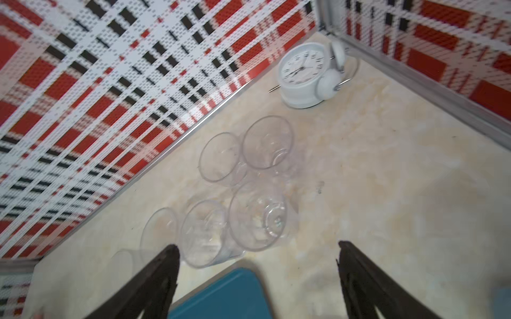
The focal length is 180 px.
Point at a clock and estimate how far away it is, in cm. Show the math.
Pixel: (309, 75)
Edge pixels: (277, 77), (343, 72)
Size in the image = sqrt((343 - 277)^2 + (77 - 72)^2) = 66 px
Actual size: about 11.9 cm
Distance = focal length * actual size / size in the image = 180 * 11.9 / 66 = 32.5 cm
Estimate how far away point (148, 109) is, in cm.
47.6
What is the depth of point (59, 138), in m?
0.430
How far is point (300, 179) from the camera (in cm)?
31.2
